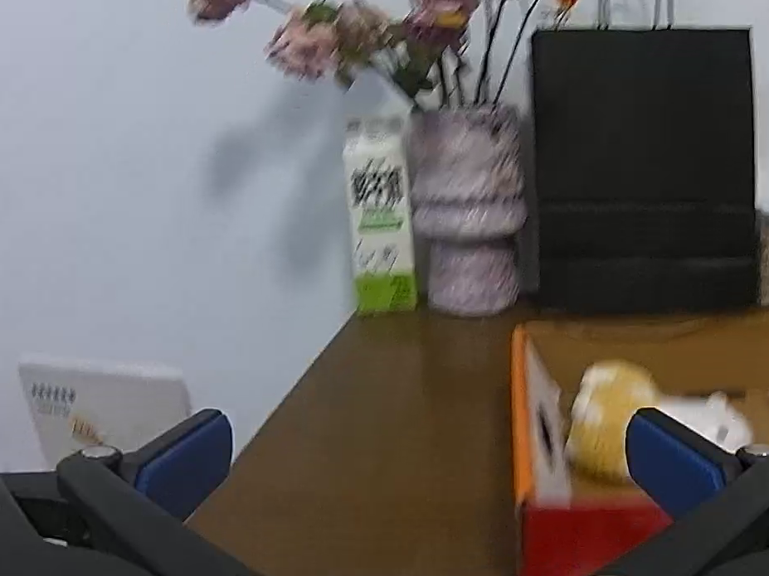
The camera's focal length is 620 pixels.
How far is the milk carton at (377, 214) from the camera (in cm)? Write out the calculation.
Actual size ≈ 7.1 cm
Edge pixels: (350, 217), (410, 212)
Apparent size = sqrt((410 - 350)^2 + (217 - 212)^2) = 60 px
Distance from the camera = focal length * actual size / apparent size = 620 * 7.1 / 60 = 73.4 cm
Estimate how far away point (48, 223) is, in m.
0.95
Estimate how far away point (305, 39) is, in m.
0.57
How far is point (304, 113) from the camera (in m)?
0.82
